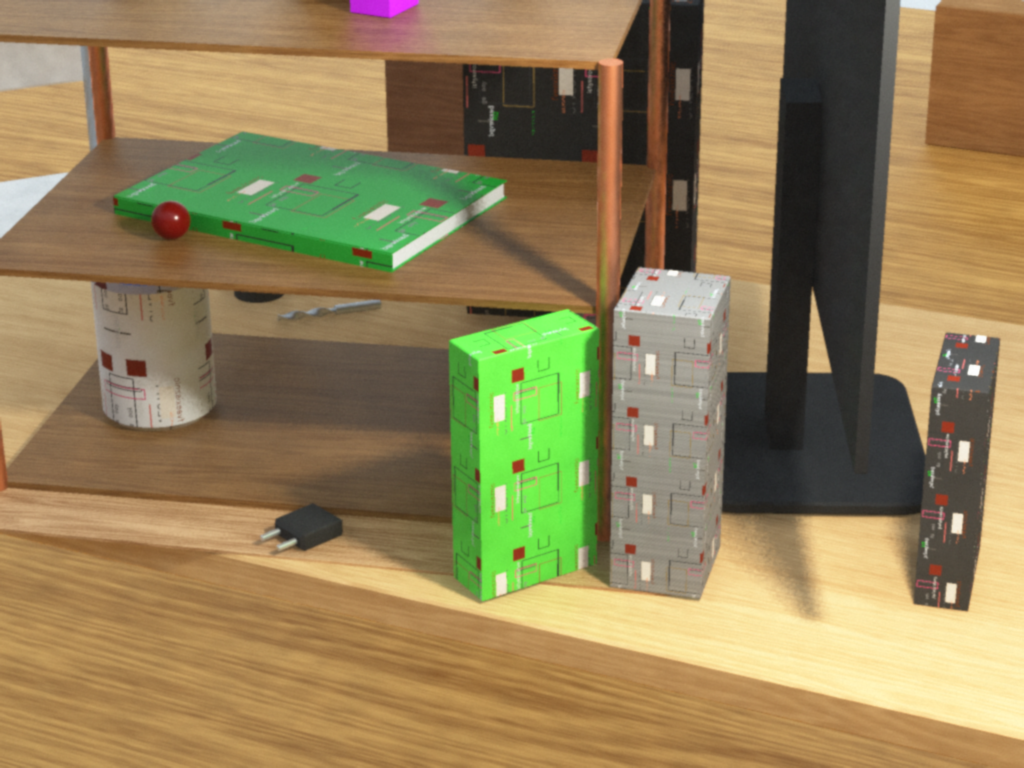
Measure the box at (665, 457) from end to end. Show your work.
Real size ~ 21.5 cm
Endpoints: (660, 593), (673, 271)
Size in the image = sqrt((673 - 660)**2 + (593 - 271)**2) = 322 px
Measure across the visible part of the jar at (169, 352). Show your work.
Real size ~ 8.6 cm
Endpoints: (98, 358), (212, 350)
Size in the image = sqrt((212 - 98)**2 + (358 - 350)**2) = 114 px
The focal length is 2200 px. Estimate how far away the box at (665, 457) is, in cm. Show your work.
Depth = focal length * real size / size in the image = 2200 * 21.5 / 322 = 146.9 cm
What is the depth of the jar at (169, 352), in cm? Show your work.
Depth = focal length * real size / size in the image = 2200 * 8.6 / 114 = 166.0 cm
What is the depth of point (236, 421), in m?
1.699
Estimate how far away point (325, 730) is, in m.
2.931
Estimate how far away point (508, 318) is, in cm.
189.1
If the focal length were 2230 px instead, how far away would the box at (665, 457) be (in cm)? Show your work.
Depth = focal length * real size / size in the image = 2230 * 21.5 / 322 = 148.9 cm
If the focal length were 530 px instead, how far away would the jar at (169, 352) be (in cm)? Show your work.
Depth = focal length * real size / size in the image = 530 * 8.6 / 114 = 40.0 cm
